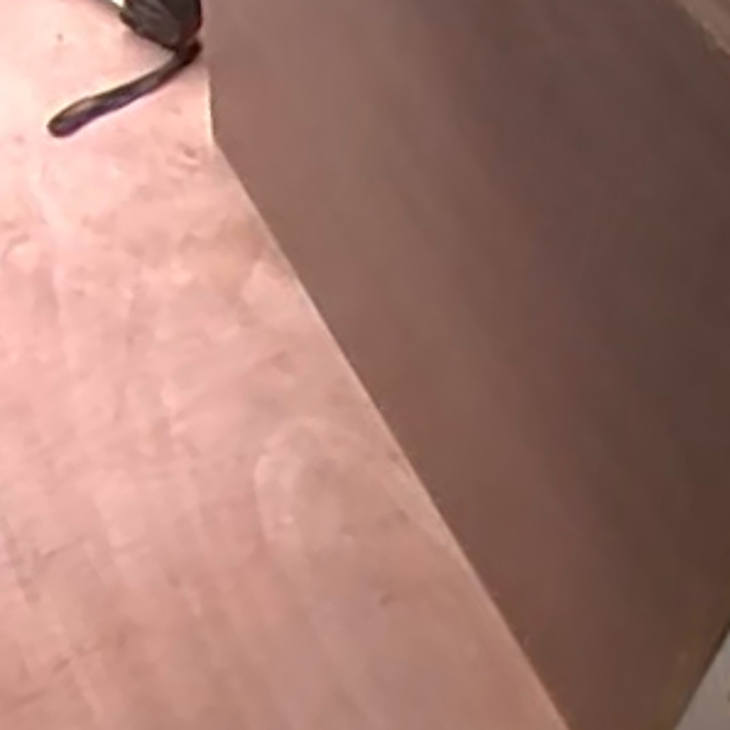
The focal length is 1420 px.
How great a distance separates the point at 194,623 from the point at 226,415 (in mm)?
120

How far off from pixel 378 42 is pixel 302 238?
0.251 meters

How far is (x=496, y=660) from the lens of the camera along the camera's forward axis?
74.5 cm

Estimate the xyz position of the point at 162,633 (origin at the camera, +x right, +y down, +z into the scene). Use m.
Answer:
(-0.103, 0.135, 0.747)

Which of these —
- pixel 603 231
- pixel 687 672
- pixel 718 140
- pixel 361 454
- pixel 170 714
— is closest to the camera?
pixel 718 140

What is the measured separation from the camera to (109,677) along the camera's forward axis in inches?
29.05

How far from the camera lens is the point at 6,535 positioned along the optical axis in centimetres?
77.6

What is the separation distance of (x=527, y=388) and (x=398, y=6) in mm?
167

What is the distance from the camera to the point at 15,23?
97.1 cm

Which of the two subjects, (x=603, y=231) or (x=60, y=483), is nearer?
(x=603, y=231)

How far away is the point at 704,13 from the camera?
378 mm

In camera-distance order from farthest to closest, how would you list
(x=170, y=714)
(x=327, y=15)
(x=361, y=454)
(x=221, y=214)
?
1. (x=221, y=214)
2. (x=361, y=454)
3. (x=170, y=714)
4. (x=327, y=15)

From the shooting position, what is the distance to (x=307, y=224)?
826 millimetres

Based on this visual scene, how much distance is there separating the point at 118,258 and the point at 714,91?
0.545 metres

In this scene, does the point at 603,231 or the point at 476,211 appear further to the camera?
the point at 476,211

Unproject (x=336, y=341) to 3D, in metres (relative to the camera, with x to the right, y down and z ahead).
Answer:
(-0.016, -0.014, 0.819)

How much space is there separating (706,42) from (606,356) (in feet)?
0.534

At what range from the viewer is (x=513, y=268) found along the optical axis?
57.1 cm

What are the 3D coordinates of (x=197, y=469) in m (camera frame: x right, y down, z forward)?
(-0.092, 0.056, 0.798)

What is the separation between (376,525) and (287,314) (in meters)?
0.139

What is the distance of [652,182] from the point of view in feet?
1.410

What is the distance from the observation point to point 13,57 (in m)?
0.956
